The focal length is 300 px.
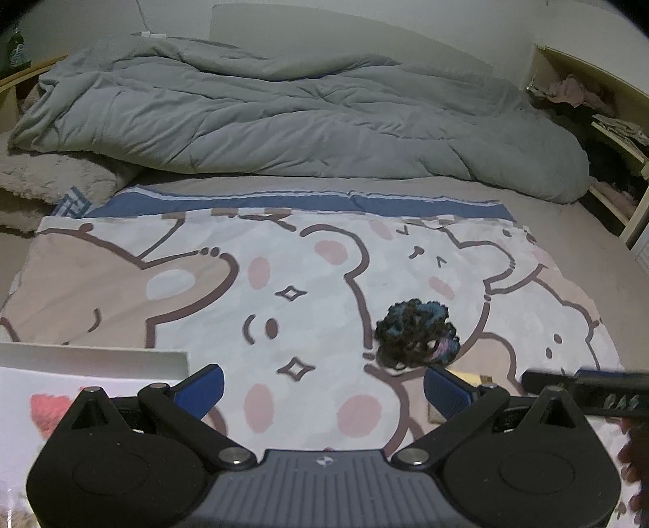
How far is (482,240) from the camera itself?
0.504m

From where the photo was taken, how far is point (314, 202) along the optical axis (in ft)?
1.621

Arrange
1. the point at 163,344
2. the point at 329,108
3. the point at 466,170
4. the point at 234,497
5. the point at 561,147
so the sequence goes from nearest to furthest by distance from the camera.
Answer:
the point at 234,497
the point at 163,344
the point at 329,108
the point at 466,170
the point at 561,147

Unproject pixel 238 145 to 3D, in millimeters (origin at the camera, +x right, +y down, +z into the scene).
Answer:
(-165, -294, 520)

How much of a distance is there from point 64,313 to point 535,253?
0.798 metres

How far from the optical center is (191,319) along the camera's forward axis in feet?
1.031

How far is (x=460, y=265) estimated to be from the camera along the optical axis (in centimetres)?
45.3

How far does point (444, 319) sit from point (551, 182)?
0.884 meters

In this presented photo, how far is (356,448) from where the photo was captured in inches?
9.74

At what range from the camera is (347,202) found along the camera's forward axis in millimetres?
525

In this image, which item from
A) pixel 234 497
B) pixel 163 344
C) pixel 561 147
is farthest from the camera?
pixel 561 147

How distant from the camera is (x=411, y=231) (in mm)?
479

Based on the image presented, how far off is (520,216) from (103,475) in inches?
33.60

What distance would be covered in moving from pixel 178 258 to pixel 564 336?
0.592m

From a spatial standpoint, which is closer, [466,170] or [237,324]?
[237,324]

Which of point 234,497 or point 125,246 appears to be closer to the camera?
point 234,497

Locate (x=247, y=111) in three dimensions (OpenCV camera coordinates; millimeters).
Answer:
(-158, -384, 531)

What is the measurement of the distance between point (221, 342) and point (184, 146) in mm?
406

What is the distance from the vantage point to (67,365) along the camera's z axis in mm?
219

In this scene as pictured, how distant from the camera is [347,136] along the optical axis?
0.588 m

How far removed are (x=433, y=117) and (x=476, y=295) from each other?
20.87 inches

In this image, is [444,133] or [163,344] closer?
[163,344]

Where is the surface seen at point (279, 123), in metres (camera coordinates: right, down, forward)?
(-0.091, -0.357, 0.547)
